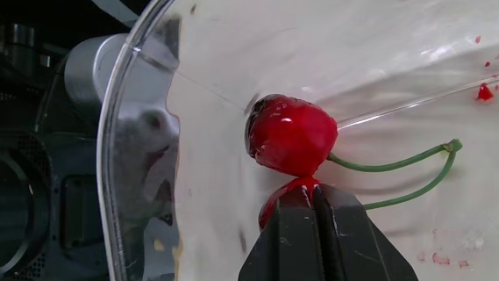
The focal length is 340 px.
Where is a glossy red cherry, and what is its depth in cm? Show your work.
Position in the image: (291, 134)
Endpoints: (247, 119), (330, 150)
Span in the image = √((330 − 247)² + (150 − 119)²) = 89 px
Physical span ≈ 2.8 cm
Depth = focal length × physical span ÷ span in the image = 340 × 2.8 ÷ 89 = 10.7 cm
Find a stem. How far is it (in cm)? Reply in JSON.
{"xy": [454, 145], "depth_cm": 11.6}
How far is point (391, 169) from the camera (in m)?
0.121
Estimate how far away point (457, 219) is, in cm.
11.4
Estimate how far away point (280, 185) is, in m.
0.131
